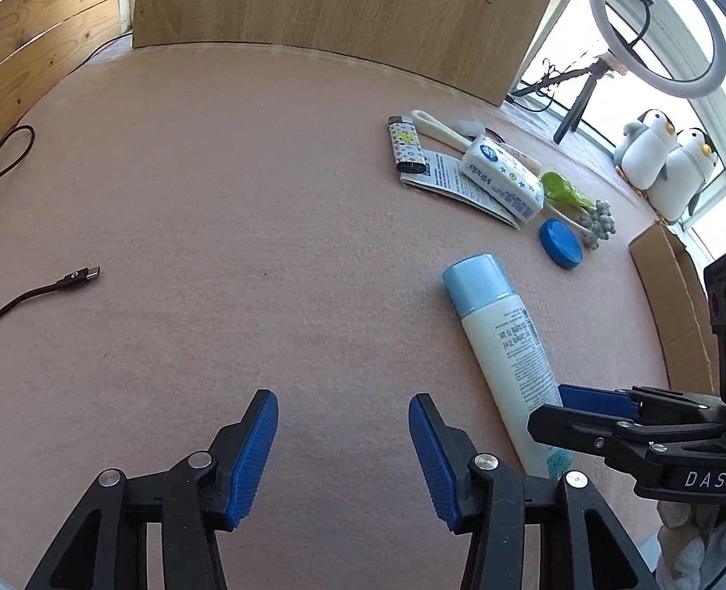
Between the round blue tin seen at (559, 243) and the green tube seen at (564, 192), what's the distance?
Close to 0.056 meters.
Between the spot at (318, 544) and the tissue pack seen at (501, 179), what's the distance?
Close to 0.268 meters.
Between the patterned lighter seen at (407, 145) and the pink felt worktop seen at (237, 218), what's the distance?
Close to 0.142 meters.
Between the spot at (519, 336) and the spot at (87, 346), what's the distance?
Close to 0.227 meters.
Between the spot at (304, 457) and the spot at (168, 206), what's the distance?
Close to 0.163 meters.
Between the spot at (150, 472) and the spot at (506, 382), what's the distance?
Close to 0.180 meters.
